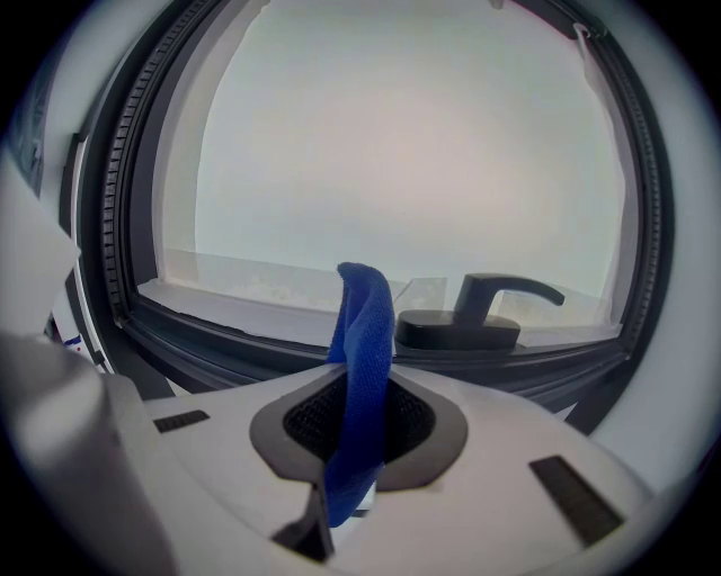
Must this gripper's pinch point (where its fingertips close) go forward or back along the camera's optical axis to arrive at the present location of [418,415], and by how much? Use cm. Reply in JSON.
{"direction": "back", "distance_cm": 4.3}

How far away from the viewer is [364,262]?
5.82 inches

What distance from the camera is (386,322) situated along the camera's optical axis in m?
0.089

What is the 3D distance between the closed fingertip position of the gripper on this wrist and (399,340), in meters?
0.041

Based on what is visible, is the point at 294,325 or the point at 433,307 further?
the point at 433,307

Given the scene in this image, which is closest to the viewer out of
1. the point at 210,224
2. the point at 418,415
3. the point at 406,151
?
the point at 418,415

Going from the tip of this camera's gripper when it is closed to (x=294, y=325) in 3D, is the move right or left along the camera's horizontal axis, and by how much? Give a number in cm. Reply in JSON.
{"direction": "left", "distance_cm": 5.1}

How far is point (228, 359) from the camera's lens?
0.347 ft

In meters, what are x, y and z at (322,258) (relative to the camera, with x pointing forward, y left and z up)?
(0.149, 0.037, 0.022)

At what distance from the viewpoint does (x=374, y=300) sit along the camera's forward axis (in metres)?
0.095

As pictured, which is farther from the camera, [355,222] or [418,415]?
[355,222]

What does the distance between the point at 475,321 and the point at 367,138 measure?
0.176 m

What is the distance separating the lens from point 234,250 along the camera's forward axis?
0.150m

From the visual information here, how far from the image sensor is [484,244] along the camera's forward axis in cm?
13.7

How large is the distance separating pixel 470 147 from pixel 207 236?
281 mm

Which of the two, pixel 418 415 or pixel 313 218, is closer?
pixel 418 415

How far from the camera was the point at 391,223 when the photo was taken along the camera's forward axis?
5.43 inches

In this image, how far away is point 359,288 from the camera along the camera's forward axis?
104 mm

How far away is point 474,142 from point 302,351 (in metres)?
0.227

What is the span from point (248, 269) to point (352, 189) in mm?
128

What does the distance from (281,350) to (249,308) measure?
0.230ft

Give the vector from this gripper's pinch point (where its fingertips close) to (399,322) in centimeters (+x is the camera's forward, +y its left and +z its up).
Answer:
(2.4, -3.5, 2.2)

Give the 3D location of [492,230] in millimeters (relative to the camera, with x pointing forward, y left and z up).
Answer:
(133, -119, 49)

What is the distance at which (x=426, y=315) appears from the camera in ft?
0.436

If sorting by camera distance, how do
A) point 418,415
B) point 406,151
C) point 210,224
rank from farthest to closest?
point 210,224, point 406,151, point 418,415

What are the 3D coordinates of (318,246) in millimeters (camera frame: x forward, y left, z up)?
(146, 41, 32)

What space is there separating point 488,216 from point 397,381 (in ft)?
0.512
